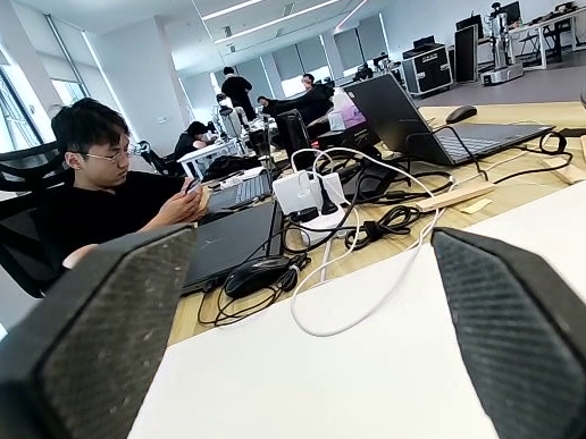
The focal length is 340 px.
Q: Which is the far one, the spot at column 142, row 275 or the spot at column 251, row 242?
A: The spot at column 251, row 242
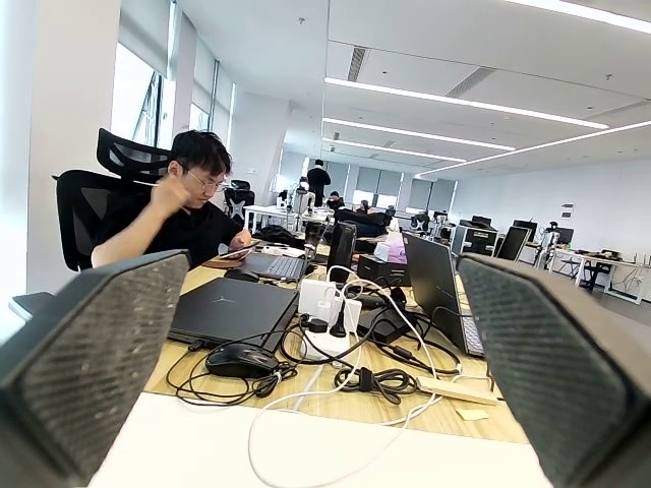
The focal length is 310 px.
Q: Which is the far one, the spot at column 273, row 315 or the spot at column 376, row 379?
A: The spot at column 273, row 315
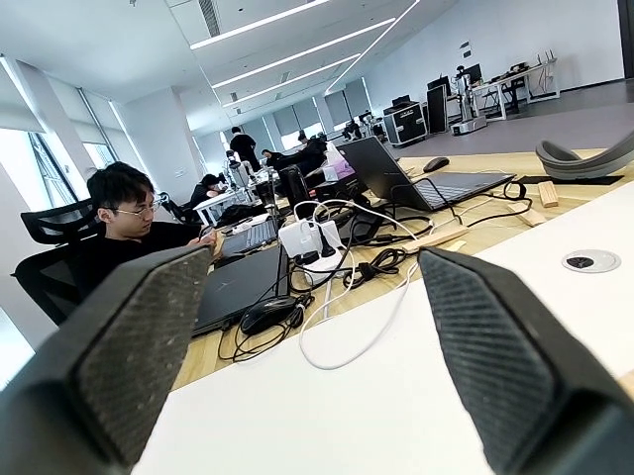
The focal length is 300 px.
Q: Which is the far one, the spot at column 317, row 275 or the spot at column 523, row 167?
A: The spot at column 523, row 167
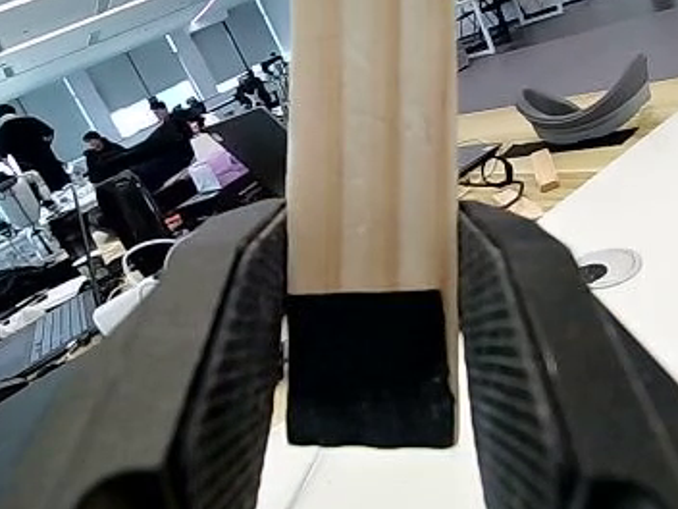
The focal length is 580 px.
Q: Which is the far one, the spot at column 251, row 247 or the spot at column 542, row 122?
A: The spot at column 542, row 122
